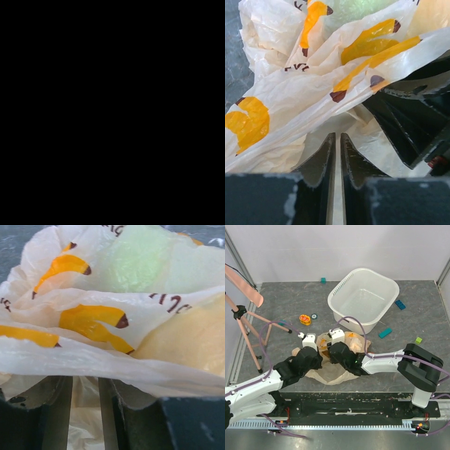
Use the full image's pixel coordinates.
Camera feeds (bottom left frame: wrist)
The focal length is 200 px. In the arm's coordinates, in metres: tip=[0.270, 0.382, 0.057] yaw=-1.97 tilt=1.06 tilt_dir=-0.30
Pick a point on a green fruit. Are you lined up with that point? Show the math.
Green fruit: at (137, 262)
Going straight down, the gripper lands at: (85, 361)
Gap right in the image ≈ 0.038 m
Gap up in the image ≈ 0.059 m
Image right, in the arm's axes = (cos(yaw), sin(yaw)) = (cos(-1.97), sin(-1.97)) = (-0.389, -0.921)
Image up, in the arm's axes = (-sin(yaw), cos(yaw)) = (0.921, -0.389)
Move = gap right * image right + gap up * image up = 0.038 * (-0.389, -0.921) + 0.059 * (0.921, -0.389) = (0.040, -0.058) m
New position = tip + move = (0.270, 0.382) + (0.040, -0.058) = (0.310, 0.324) m
Length of the move = sqrt(0.040^2 + (-0.058)^2) = 0.070 m
Lined up (within 0.02 m)? 0.070 >= 0.02, so no
